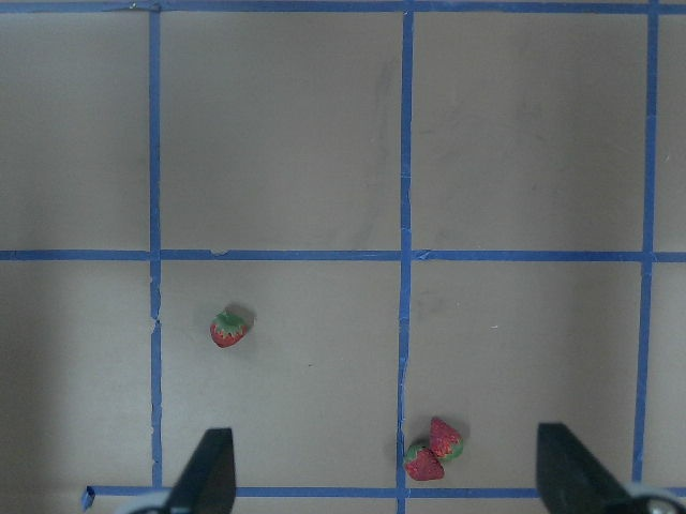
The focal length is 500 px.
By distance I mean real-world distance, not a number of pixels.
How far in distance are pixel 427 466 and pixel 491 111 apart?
1.130 ft

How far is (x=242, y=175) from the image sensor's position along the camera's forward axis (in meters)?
0.481

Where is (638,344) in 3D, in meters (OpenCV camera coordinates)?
(0.290, 0.084, 0.490)

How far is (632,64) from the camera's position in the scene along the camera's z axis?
0.477 metres

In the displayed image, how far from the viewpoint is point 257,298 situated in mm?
487

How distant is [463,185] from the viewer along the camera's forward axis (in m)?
0.483

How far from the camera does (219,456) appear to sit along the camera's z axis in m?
0.130

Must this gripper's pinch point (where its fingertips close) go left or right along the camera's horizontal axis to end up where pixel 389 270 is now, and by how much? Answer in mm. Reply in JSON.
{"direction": "right", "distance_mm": 32}

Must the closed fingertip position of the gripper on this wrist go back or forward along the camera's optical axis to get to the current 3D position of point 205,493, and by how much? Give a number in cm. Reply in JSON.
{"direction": "back", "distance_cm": 4.5}

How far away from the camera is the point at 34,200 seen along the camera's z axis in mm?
481

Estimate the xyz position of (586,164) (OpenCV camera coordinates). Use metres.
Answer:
(0.235, -0.092, 0.482)

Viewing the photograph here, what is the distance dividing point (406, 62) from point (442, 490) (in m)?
0.423

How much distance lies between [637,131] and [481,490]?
0.386 metres

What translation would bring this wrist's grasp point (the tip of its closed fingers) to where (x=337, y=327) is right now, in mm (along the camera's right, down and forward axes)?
(-19, 9, 328)

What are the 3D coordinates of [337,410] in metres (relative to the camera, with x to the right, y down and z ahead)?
(-0.007, 0.150, 0.492)

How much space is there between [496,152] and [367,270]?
0.170 meters

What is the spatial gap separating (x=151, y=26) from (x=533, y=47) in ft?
1.200

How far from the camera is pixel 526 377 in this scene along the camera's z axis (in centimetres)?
49.2

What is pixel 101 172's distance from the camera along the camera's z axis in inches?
18.92

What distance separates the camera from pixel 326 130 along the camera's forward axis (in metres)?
0.480

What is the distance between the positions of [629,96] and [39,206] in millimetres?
582

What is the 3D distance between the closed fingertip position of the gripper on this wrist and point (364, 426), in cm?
35.0
